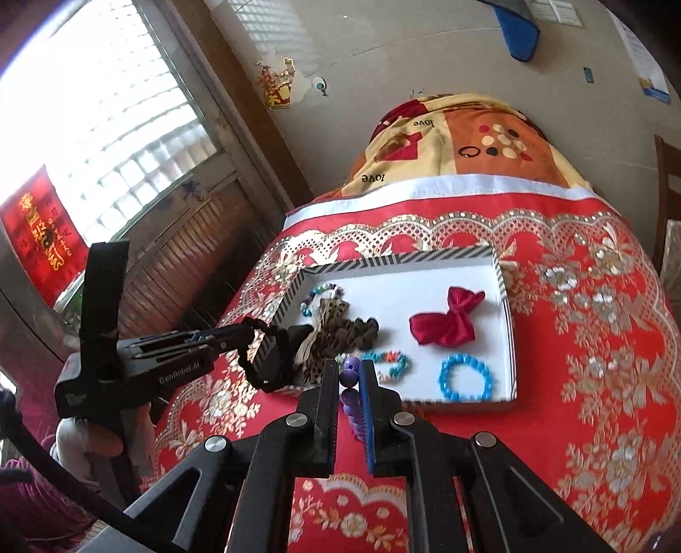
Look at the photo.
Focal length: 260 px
The camera's distance to the spot at 357,277 comes out to 443 mm.
In camera coordinates, the spot at 171,250 has a depth of 546 mm.
Of the spot at 181,187 and the spot at 235,428, the one in front from the camera's view is the spot at 235,428.
The distance from the camera to the spot at 534,421 is 189 mm.
The distance from the camera to the spot at 211,277 is 661 mm.
Between the spot at 442,175 and the spot at 211,277, the distance is 622 mm.
The estimated depth of the spot at 442,175 from the camera is 433 mm.
